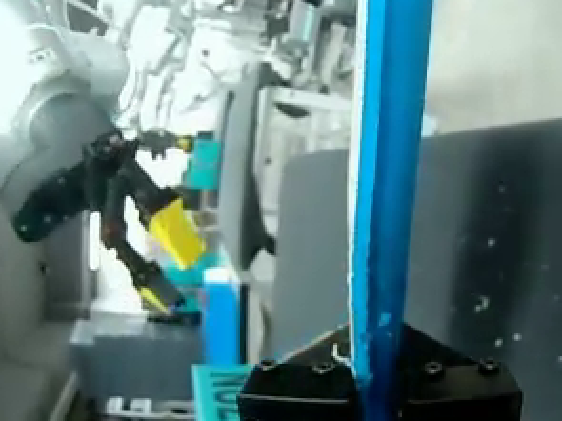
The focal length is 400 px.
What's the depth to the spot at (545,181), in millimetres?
The spot at (545,181) appears at a camera distance of 175mm.
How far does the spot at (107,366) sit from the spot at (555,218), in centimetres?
The estimated distance from the spot at (107,366) to the spot at (555,218) is 201cm.
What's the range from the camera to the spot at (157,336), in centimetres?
Relative to the camera, the spot at (157,336) sits at a depth of 179cm.
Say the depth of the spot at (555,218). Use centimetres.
From the viewpoint of this photo, the spot at (555,218) is 17cm away.
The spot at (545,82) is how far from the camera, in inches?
The depth of the spot at (545,82) is 36in.
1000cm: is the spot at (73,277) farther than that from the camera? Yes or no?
no
